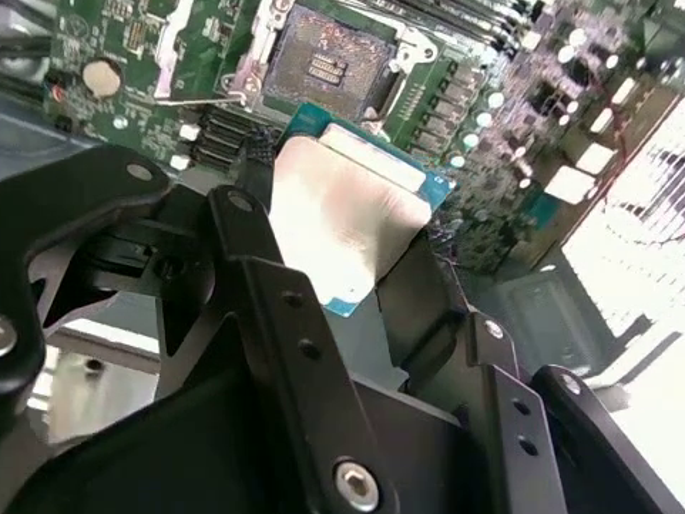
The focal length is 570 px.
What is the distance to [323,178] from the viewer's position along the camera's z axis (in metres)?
0.141

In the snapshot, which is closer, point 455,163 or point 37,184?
point 37,184

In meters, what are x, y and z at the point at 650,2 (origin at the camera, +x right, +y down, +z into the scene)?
(0.156, -0.130, 0.296)

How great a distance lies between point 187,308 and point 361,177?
5.7 cm

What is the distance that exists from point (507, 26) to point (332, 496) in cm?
28.8

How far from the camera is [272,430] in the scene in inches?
2.67

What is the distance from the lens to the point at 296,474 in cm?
6.1

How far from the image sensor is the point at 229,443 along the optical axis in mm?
66

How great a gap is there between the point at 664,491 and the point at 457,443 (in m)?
0.036

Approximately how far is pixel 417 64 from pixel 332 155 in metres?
0.194

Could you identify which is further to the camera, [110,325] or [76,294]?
[110,325]

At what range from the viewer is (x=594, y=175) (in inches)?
12.71

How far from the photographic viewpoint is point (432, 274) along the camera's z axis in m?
0.141

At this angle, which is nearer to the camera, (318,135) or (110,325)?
(318,135)

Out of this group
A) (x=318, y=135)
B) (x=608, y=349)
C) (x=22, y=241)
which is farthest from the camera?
(x=608, y=349)

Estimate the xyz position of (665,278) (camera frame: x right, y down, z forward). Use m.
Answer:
(0.144, 0.009, 0.264)

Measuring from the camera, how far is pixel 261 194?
0.395 ft

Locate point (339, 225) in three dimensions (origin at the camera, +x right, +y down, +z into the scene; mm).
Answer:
(-1, -8, 149)

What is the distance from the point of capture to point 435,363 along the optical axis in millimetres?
124

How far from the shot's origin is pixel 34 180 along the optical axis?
0.277 ft

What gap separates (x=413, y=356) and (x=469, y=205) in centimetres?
24.4

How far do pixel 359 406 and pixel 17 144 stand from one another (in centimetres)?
29.2

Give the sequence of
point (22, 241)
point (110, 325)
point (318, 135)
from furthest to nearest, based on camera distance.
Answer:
1. point (110, 325)
2. point (318, 135)
3. point (22, 241)
